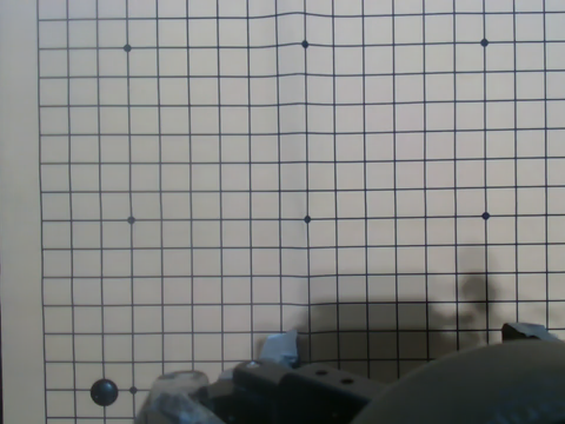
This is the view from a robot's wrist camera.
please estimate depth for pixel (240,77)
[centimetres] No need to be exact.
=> 42
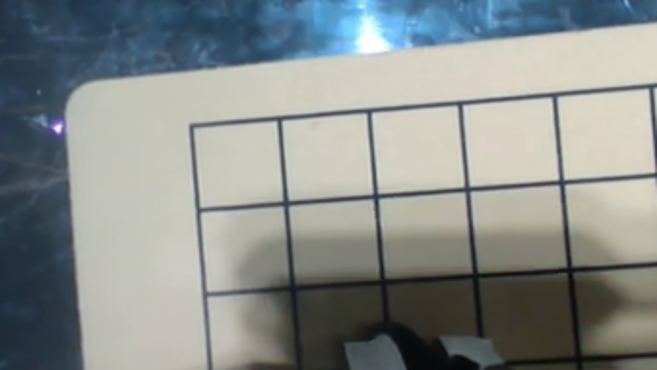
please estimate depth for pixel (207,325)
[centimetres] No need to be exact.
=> 23
